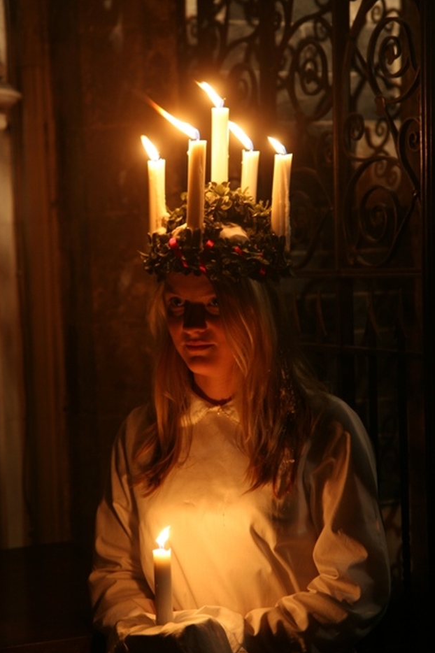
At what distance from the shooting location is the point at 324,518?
2354 millimetres

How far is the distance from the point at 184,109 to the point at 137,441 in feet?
4.67

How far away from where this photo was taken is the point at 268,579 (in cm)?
238

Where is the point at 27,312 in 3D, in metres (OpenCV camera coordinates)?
(-0.73, -0.05, 3.87)

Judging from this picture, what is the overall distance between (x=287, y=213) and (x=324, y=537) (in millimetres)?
787

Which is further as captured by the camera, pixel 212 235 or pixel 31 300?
pixel 31 300

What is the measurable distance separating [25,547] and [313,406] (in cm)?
146

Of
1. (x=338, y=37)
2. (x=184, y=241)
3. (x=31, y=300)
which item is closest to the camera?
(x=184, y=241)

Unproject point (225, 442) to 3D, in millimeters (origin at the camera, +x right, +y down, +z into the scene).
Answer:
(20, 291, 2520)

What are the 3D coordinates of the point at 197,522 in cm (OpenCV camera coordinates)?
(-5, 48, 243)

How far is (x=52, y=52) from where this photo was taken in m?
3.76

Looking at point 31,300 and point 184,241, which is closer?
point 184,241

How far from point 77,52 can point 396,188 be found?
137 centimetres

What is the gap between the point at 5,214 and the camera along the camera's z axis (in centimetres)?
384

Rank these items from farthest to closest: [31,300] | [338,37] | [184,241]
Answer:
[31,300]
[338,37]
[184,241]

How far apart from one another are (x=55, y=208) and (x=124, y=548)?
1.63 m

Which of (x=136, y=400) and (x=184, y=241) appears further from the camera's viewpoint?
(x=136, y=400)

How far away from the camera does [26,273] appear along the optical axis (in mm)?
3868

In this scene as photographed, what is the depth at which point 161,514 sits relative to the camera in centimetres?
248

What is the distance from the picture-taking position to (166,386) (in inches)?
103

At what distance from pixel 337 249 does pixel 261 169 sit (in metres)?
0.49

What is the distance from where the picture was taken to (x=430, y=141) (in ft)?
8.26

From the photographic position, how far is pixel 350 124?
3.11m
